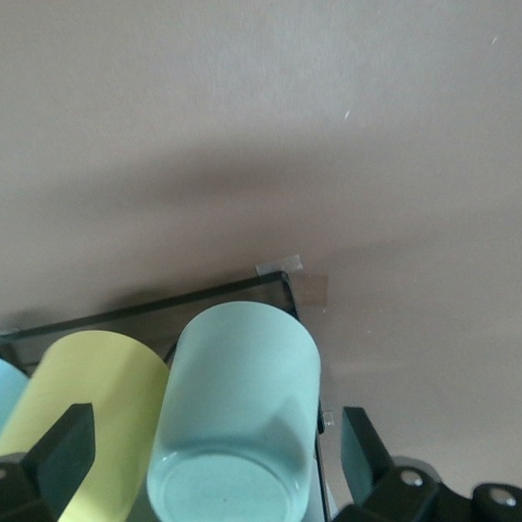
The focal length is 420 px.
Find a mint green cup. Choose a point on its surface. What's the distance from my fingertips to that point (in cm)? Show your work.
Where the fingertips would meet: pixel (221, 415), depth ≈ 16.4 cm
Mint green cup: pixel (233, 448), depth ≈ 14.6 cm
Forward = object depth - fingertip depth = 14.6 - 16.4 = -1.8 cm
Right of the fingertips ≈ 0.5 cm
Down from the fingertips ≈ 0.5 cm
Distance = sqrt(forward^2 + right^2 + down^2) = sqrt((-1.8)^2 + 0.5^2 + 0.5^2) = 1.9 cm
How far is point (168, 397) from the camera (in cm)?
17.7
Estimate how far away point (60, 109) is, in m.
0.256
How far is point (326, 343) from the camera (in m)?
0.305
